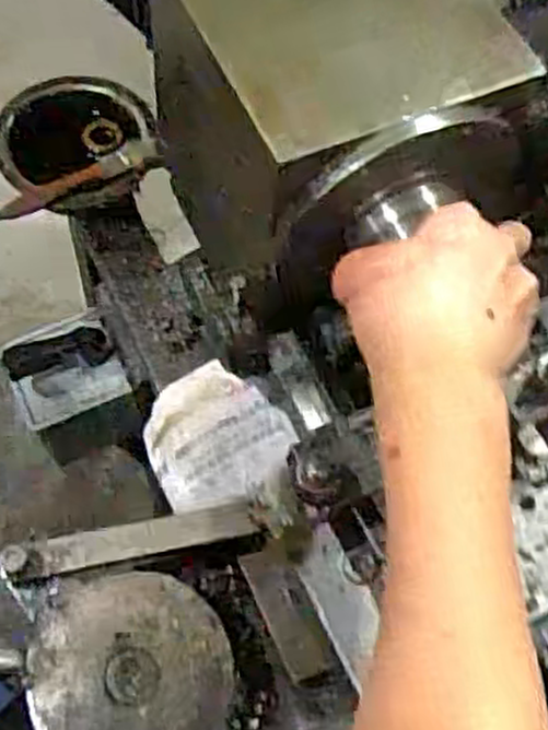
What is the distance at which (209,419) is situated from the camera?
66.6cm

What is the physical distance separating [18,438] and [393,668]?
4.024ft

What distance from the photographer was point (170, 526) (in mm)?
460

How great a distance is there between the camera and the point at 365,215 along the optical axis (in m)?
0.48

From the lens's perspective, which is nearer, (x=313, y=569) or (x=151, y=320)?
(x=313, y=569)

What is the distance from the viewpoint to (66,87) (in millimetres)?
748

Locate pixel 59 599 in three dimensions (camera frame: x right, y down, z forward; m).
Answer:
(-0.110, 0.119, 0.448)

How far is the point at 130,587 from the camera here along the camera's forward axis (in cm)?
45.1

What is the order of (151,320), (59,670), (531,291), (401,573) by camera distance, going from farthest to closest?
(151,320), (59,670), (531,291), (401,573)

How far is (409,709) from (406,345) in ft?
0.48

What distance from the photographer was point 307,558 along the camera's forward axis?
437 mm

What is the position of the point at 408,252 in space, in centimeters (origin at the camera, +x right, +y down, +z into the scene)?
(5.8, -4.9, 38.3)

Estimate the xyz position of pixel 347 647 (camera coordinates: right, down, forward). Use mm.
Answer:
(34, 133, 423)

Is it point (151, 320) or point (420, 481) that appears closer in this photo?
point (420, 481)

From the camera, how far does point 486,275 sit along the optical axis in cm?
37.4

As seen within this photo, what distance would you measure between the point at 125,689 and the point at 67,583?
0.197ft

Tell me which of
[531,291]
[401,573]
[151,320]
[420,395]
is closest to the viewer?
[401,573]

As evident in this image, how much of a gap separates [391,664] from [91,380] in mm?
496

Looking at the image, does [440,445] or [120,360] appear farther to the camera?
[120,360]

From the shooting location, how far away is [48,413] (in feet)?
2.40

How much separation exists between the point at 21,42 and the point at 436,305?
137.8 centimetres

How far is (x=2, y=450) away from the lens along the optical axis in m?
1.42

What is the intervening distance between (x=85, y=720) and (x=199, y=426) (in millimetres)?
276
